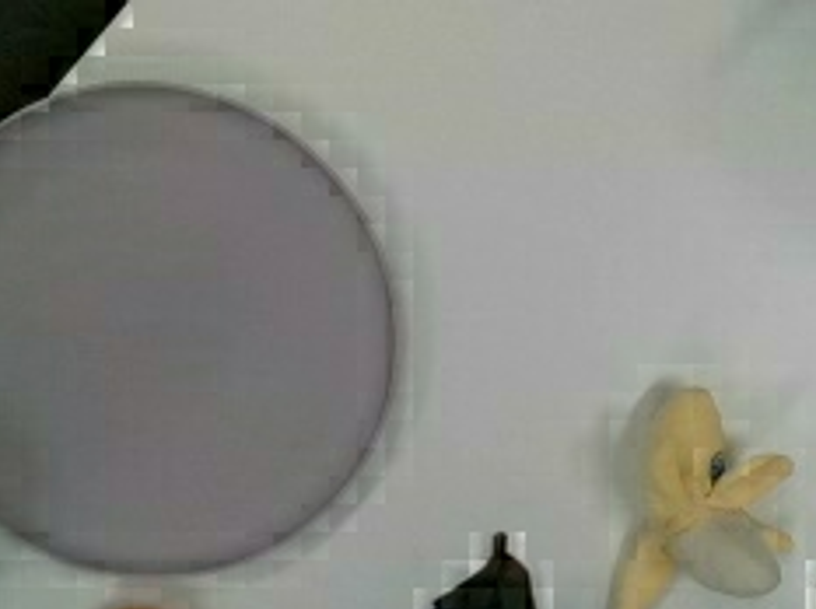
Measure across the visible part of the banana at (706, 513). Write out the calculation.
True size: about 7.3 cm
Edges: (630, 504), (769, 521)
Size in pixels = sqrt((769 - 630)^2 + (521 - 504)^2) = 140 px
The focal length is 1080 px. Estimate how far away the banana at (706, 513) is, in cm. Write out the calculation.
Distance = focal length * true size / size in pixels = 1080 * 7.3 / 140 = 56.3 cm
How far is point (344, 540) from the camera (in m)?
0.55
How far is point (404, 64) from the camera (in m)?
0.56
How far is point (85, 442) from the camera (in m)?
0.55
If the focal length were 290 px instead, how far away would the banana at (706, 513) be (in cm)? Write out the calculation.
Distance = focal length * true size / size in pixels = 290 * 7.3 / 140 = 15.1 cm
